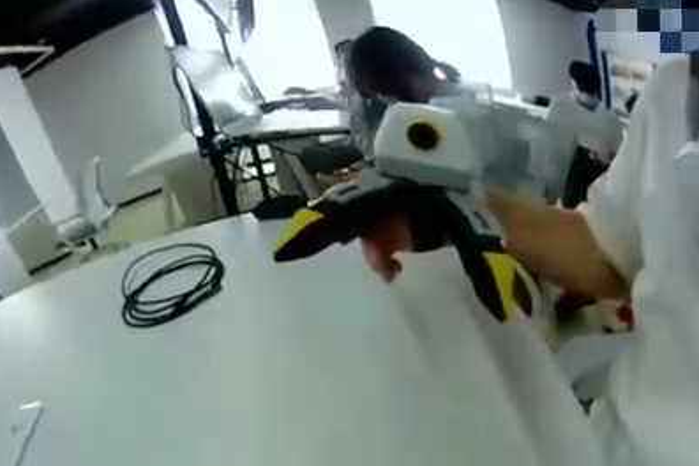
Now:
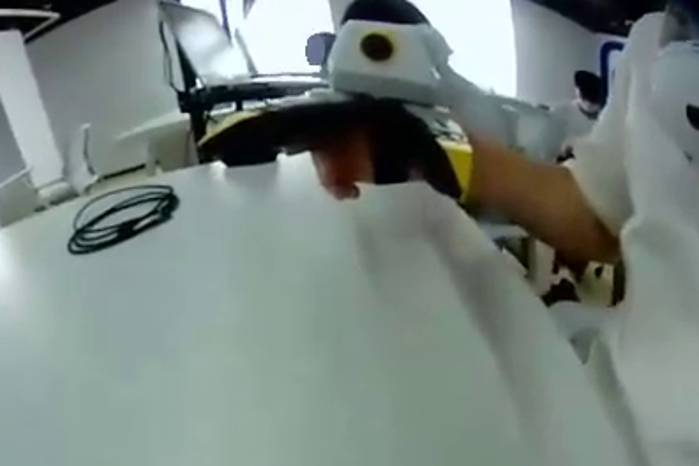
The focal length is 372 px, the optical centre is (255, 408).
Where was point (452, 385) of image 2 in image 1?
[485, 459]
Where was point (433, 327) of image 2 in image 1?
[469, 406]
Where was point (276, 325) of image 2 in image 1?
[344, 414]
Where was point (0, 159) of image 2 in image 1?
[12, 196]
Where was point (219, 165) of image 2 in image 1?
[251, 217]
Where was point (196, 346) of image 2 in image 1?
[281, 436]
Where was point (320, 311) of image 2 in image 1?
[378, 398]
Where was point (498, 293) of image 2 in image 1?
[521, 362]
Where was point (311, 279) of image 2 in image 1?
[366, 364]
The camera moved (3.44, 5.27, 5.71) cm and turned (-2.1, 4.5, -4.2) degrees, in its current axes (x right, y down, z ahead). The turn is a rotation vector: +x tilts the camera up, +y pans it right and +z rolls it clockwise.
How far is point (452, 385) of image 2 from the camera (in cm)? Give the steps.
Match in image 1: (485, 459)
Lens distortion: too large to triangulate
Estimated depth ≈ 18.7 cm
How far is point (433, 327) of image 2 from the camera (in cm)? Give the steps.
Match in image 1: (469, 406)
Lens distortion: too large to triangulate
Estimated depth ≈ 21.8 cm
